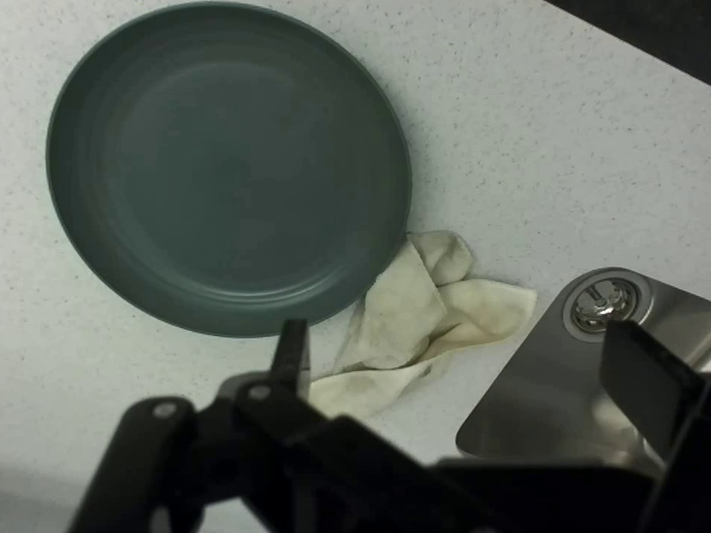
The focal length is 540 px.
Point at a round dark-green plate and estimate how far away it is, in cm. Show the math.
Pixel: (229, 171)
Opposite edges: (60, 218), (396, 118)
Size in the image = √((396 - 60)² + (218 - 118)²) = 351 px
Physical size ≈ 24.8 cm
Distance = focal length × physical size / size in the image = 540 × 24.8 / 351 = 38.2 cm
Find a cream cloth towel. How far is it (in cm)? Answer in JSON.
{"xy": [429, 313], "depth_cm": 42.6}
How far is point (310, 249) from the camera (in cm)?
44.0
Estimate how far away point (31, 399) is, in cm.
51.7
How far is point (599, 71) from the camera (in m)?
0.385
